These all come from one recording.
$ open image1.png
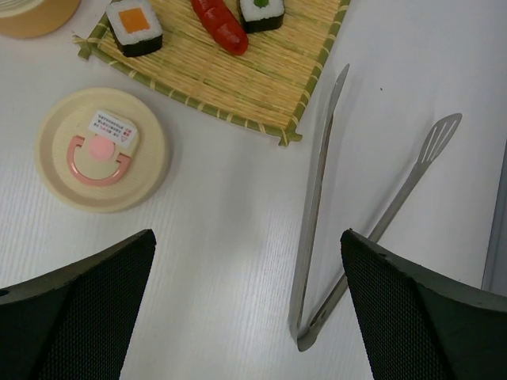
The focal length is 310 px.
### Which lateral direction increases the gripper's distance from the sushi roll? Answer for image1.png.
right

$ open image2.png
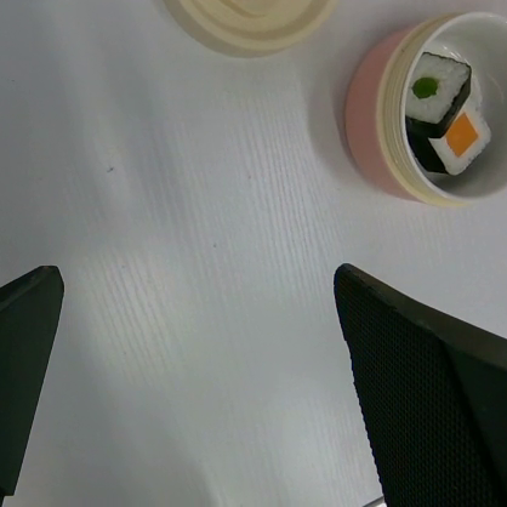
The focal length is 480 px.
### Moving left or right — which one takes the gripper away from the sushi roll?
left

